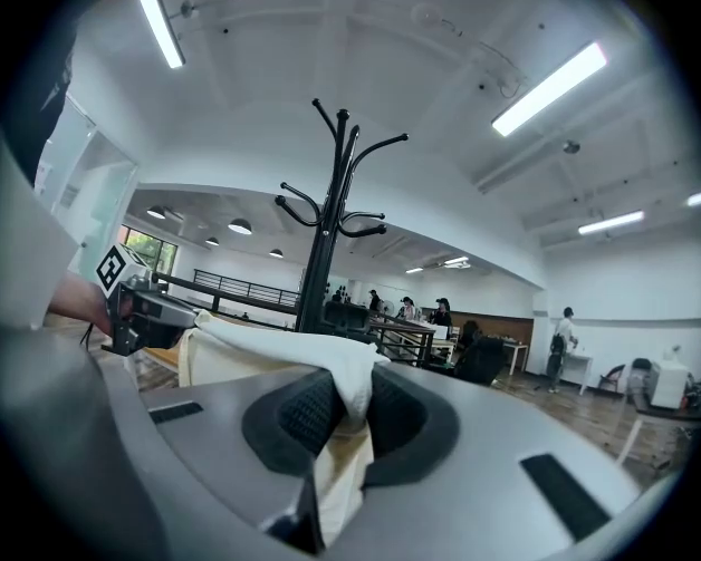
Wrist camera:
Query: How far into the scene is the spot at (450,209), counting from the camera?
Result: 214 cm.
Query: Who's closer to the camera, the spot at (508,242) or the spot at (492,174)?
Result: The spot at (492,174).
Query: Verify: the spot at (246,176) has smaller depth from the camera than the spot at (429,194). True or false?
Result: True.
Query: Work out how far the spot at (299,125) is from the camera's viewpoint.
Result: 173 cm.
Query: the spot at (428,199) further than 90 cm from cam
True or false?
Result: True.
